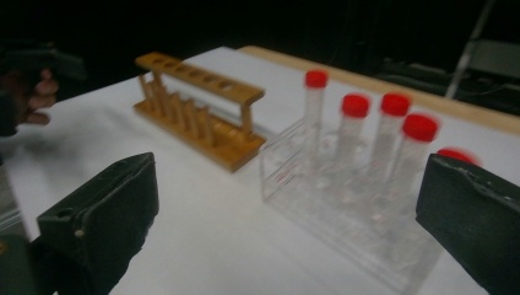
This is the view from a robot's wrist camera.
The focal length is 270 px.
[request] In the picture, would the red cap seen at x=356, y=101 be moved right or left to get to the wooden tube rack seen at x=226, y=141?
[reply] Left.
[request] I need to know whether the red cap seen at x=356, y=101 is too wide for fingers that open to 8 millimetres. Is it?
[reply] Yes.
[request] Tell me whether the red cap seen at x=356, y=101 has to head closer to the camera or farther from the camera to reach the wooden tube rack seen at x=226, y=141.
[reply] Farther.
